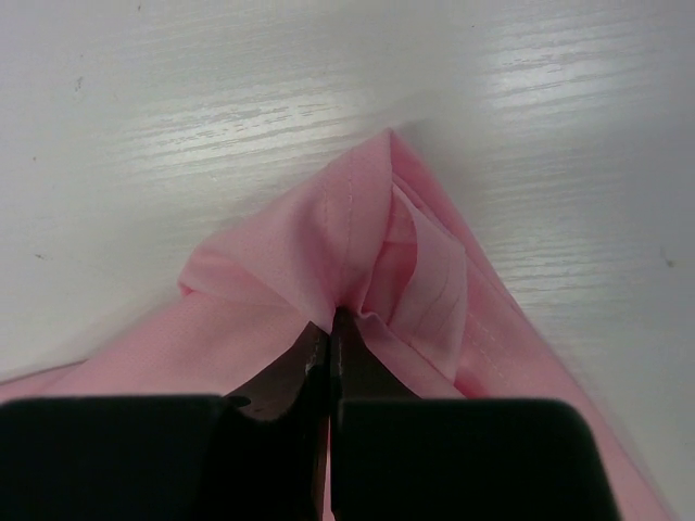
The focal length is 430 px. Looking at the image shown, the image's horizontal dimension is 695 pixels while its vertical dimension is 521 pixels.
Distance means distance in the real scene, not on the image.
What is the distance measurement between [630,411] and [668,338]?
0.031 meters

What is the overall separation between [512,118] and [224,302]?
114 mm

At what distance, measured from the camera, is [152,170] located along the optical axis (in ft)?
0.488

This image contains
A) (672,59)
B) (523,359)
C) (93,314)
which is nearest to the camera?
(672,59)

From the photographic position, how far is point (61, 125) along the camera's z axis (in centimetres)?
14.8

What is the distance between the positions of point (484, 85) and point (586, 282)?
69 millimetres

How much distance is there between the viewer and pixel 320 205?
136mm

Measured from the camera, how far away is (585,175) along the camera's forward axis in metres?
0.123

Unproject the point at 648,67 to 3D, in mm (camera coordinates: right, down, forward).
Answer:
(78, -51, 110)

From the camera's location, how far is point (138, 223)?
0.518ft

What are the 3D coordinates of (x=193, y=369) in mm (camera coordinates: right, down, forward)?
(-61, 41, 167)

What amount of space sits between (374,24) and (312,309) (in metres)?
0.086

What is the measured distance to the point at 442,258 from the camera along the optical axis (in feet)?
0.439

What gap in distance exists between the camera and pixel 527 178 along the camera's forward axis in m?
0.126

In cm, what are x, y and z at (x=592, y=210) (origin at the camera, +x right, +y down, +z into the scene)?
(7.2, -1.6, 12.6)

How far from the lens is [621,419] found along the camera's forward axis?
15.1 centimetres

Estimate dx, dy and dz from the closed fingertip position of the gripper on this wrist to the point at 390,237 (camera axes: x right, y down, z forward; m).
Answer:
(0.018, -0.028, -0.013)

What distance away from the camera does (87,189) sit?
15.6 cm

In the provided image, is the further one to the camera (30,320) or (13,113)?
(30,320)

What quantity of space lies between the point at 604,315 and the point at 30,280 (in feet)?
0.724

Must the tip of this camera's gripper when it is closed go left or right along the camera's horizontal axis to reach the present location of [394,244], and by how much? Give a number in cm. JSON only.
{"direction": "right", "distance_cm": 2.0}

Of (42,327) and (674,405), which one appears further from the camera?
(42,327)

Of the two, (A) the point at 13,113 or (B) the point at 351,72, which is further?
(A) the point at 13,113

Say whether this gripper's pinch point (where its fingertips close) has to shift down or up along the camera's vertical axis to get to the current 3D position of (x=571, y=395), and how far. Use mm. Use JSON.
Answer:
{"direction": "down", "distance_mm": 26}

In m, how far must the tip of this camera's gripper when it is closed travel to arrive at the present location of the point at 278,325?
0.022

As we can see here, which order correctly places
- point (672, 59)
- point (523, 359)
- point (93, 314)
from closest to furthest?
1. point (672, 59)
2. point (523, 359)
3. point (93, 314)

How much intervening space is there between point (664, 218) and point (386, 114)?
86 mm
